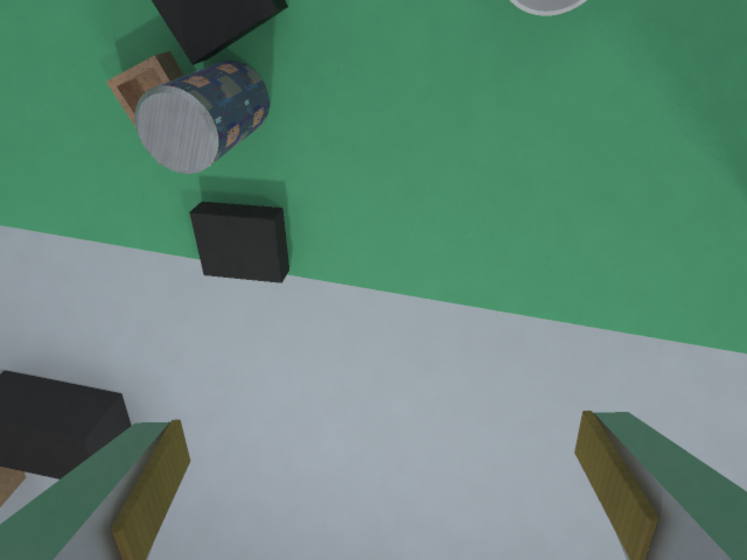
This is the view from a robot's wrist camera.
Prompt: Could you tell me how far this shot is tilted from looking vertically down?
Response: ~35 deg

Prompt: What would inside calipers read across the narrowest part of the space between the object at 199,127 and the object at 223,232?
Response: ~0.08 metres

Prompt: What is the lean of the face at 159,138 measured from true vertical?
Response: ~90 deg

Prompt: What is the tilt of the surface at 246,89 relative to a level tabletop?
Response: ~90 deg

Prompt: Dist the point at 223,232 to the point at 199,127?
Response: ~0.17 metres

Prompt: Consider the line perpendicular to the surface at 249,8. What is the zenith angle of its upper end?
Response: ~0 deg

